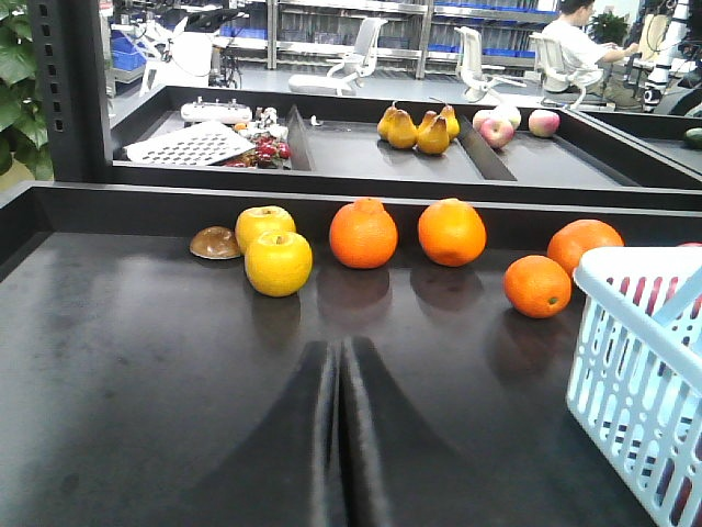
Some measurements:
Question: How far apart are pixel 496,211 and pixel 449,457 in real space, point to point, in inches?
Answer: 31.3 in

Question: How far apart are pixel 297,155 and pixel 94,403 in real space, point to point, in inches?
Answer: 31.0 in

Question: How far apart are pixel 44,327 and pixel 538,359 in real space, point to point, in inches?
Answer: 21.0 in

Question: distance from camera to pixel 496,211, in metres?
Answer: 0.830 m

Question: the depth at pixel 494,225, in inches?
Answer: 33.1 in

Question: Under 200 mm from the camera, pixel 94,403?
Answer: Nope

